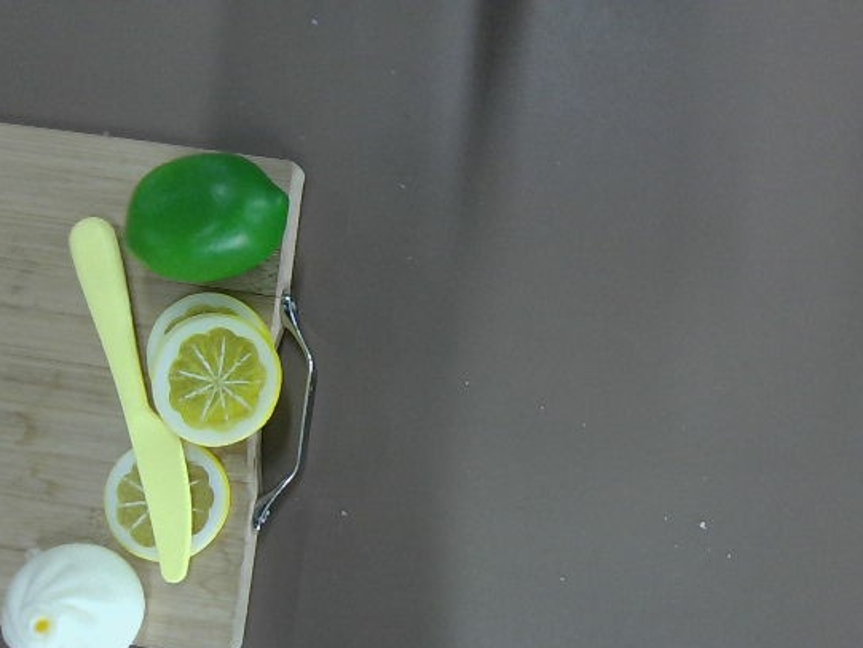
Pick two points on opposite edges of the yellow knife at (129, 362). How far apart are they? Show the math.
Real size ≈ 16.7 cm
Opposite edges: (89, 219), (187, 566)
Apparent size = √((187 − 89)² + (566 − 219)²) = 361 px
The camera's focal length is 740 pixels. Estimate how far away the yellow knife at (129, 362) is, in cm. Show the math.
Depth = focal length × real size ÷ apparent size = 740 × 16.7 ÷ 361 = 34.2 cm
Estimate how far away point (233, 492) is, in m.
0.35
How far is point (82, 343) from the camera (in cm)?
34.8
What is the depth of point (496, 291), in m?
0.36
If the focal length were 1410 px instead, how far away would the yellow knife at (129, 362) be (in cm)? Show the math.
Depth = focal length × real size ÷ apparent size = 1410 × 16.7 ÷ 361 = 65.2 cm
